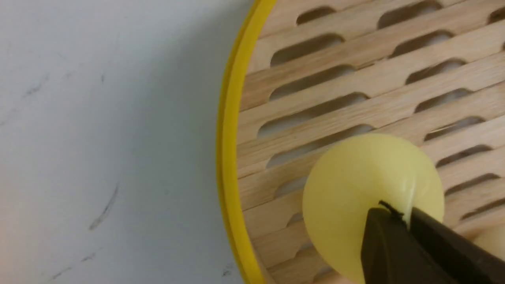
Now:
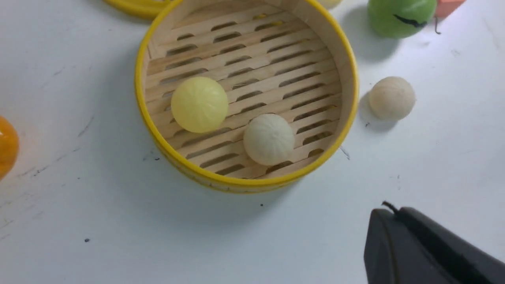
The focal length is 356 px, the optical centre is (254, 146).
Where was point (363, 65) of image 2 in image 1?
out of view
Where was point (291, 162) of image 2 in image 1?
out of view
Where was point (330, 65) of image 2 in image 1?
out of view
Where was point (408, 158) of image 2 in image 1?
out of view
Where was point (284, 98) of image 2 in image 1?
out of view
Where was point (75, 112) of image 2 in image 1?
[80, 178]
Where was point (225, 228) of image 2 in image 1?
out of view
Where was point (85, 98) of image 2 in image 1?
[97, 146]
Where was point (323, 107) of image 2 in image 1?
out of view
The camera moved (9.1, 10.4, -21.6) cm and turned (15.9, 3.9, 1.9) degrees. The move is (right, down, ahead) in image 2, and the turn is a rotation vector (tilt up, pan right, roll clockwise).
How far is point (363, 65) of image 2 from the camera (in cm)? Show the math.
Same point in image 1: out of view, so can't triangulate
Depth by eye ≈ 44.2 cm
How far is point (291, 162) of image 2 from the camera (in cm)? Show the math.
Same point in image 1: out of view, so can't triangulate
Depth by eye ≈ 36.4 cm
